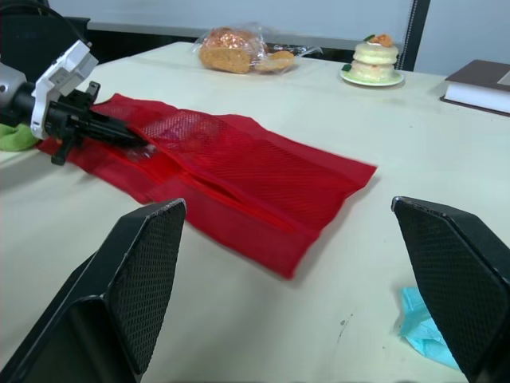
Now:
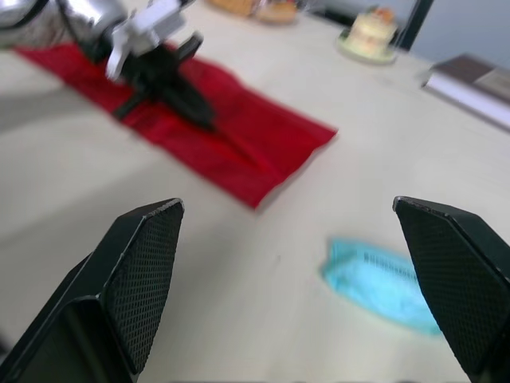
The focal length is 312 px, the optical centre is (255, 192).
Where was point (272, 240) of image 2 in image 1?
[330, 301]
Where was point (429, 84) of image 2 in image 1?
[448, 95]
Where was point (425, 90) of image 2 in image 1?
[444, 103]
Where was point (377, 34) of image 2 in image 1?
[380, 60]
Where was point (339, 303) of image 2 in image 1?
[435, 371]
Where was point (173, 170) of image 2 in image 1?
[203, 239]
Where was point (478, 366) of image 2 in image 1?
on the gripper
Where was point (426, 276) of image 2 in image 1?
on the gripper
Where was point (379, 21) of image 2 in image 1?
[380, 47]
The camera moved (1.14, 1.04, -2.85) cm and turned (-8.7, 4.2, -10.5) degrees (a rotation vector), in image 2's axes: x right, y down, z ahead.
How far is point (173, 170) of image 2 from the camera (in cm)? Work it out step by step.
In image 1: (203, 239)
Lens distortion: small
Without the rotation = (203, 239) rotated by (8.7, -4.2, 10.5) degrees = (176, 179)
Shift in y = 179 - 170 = 9 px, too small to triangulate
Depth by eye ≈ 30.7 cm
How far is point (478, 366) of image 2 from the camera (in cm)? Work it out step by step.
In image 1: it moves with the camera, so can't triangulate
Depth by eye ≈ 6.5 cm
